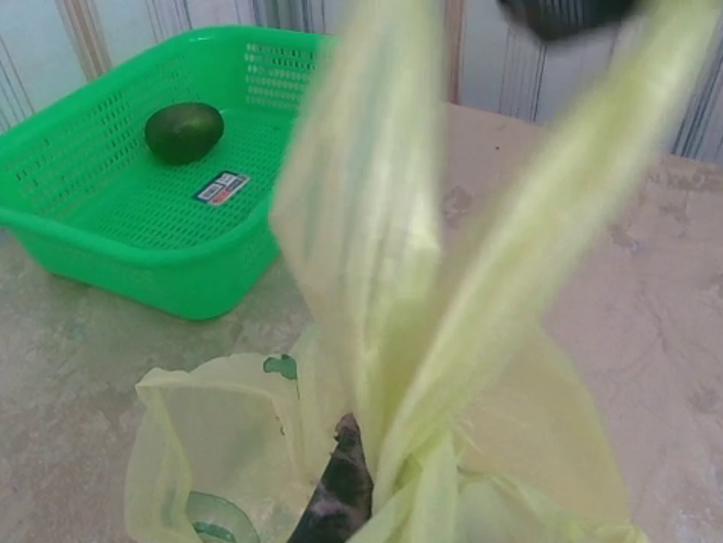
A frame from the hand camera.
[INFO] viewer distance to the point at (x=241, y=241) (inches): 15.4
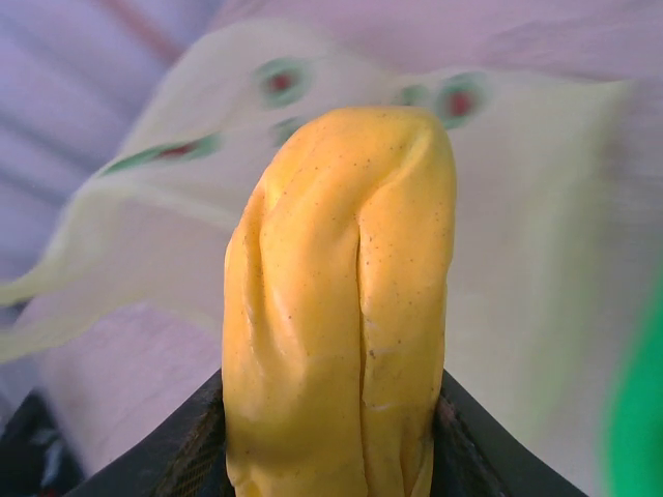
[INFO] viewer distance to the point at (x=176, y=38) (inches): 26.5
